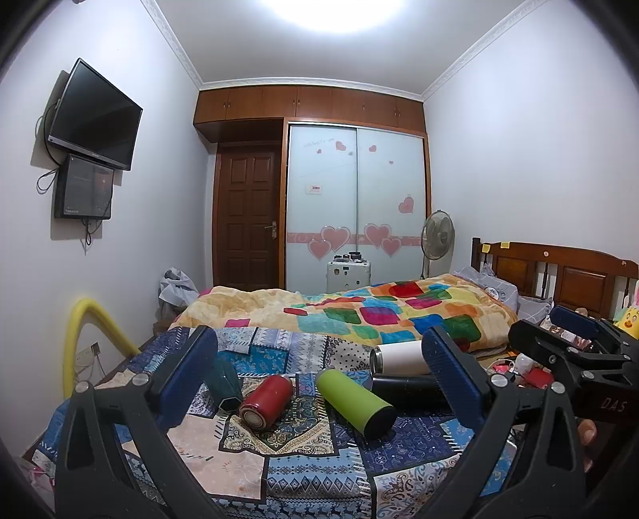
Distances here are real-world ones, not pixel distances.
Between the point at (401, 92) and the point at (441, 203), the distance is 1.4 m.
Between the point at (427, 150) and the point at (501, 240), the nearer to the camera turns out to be the point at (501, 240).
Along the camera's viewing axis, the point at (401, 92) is 2.2 m out.
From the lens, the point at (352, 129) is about 2.3 m away.
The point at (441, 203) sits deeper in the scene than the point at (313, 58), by 0.5 m.
